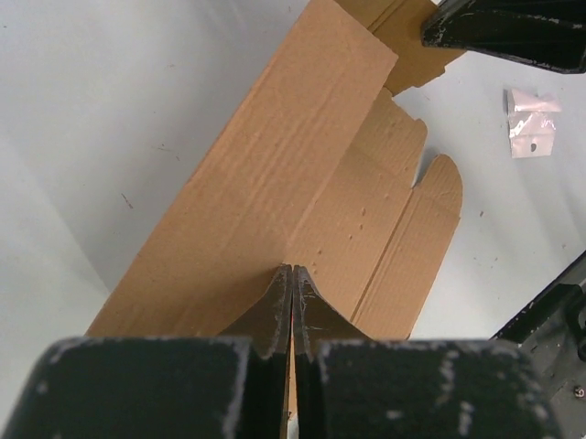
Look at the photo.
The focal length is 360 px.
The actual distance between the surface at (381, 72) and the surface at (218, 199) is close to 9.9 cm.
Seen from the camera, the surface at (450, 328) lies further off than the surface at (381, 72) by about 12.5 cm.
The camera's distance to the surface at (521, 184) comes out to 33.2 cm.
